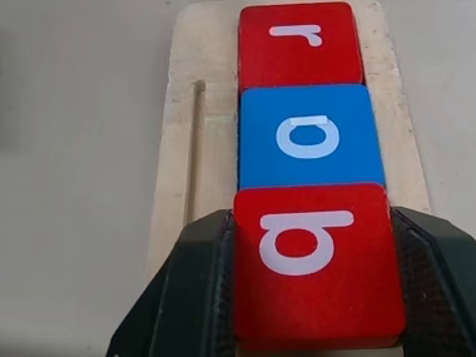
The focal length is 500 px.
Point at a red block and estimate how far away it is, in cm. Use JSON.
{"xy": [318, 288], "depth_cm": 8.6}
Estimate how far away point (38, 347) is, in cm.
9.9
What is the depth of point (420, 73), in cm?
12.9
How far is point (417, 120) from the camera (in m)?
0.122
